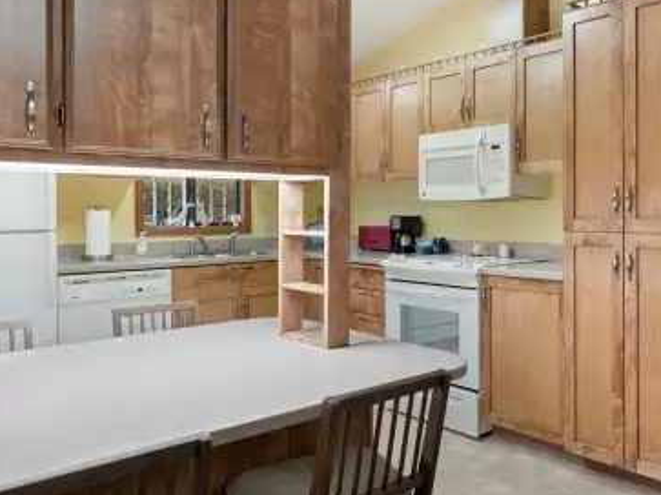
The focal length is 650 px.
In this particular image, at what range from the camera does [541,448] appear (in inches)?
131

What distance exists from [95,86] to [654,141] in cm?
219

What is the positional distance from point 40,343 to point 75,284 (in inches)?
15.1

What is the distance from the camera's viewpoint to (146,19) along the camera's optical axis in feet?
5.38

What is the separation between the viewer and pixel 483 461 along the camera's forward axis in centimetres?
324

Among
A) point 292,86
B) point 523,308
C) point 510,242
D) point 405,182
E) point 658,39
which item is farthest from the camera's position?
point 405,182

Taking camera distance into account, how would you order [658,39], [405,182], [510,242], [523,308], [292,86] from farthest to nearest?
[405,182]
[510,242]
[523,308]
[658,39]
[292,86]

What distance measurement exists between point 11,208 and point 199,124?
8.10 feet

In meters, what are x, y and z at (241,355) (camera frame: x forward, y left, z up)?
(2.00, 0.25, -0.32)

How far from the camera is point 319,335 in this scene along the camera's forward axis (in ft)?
7.24

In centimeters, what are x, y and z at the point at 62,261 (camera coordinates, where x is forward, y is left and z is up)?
(459, 173, -8)

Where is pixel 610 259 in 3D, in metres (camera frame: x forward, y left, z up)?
(2.82, -1.29, -0.06)

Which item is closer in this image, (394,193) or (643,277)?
(643,277)

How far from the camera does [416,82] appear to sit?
14.6 feet

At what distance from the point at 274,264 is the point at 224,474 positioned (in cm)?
317

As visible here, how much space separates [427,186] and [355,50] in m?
1.66

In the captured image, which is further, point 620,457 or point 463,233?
point 463,233

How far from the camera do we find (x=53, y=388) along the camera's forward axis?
172 cm

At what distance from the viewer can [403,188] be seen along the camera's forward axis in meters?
5.08

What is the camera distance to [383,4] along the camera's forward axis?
4663mm

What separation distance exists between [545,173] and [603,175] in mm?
1033

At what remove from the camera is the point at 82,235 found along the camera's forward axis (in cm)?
476

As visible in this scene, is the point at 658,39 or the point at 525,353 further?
the point at 525,353
